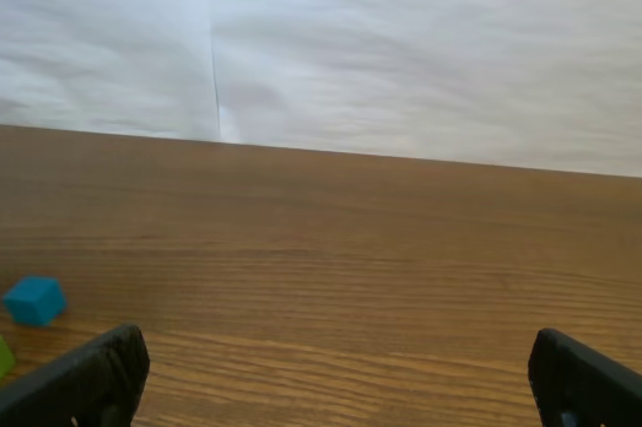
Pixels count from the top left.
Question: Work out how far left or right the blue cube at pixel [34, 301] is from the claw. Answer in centimetres. Return JSON. Use signs: + is right.
Answer: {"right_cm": -23.3}

Question: Along the direction of approach, how far does the blue cube at pixel [34, 301] lie ahead of the tips, in centimetres? Return JSON.
Answer: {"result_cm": 16.3}

